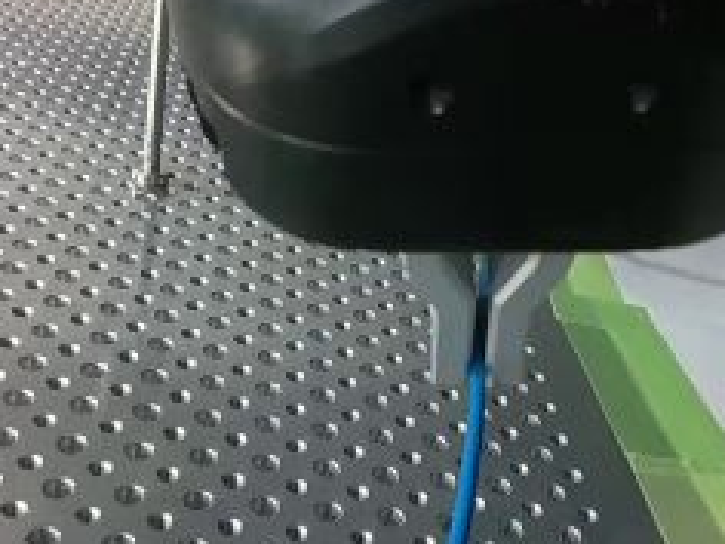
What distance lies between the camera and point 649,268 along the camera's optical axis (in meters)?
0.507

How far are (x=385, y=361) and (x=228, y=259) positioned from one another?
9.1cm

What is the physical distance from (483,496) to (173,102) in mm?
344

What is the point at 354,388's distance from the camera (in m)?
0.347

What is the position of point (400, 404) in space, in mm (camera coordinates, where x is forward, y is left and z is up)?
(343, -14, -49)

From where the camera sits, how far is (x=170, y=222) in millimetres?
431

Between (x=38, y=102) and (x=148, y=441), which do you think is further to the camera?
(x=38, y=102)

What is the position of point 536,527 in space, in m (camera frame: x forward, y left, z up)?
(0.299, -0.057, -0.083)

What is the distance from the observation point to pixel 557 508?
30.9cm

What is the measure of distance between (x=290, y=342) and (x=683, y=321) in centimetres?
20.9

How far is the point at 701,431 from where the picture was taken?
36.9cm

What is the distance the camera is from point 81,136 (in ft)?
1.634

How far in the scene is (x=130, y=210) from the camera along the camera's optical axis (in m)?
0.436

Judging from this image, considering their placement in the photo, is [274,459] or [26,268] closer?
[274,459]

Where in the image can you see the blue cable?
(459, 502)

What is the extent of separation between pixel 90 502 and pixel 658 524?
18.6 cm

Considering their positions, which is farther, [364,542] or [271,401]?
[271,401]

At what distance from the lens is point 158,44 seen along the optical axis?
1.414ft
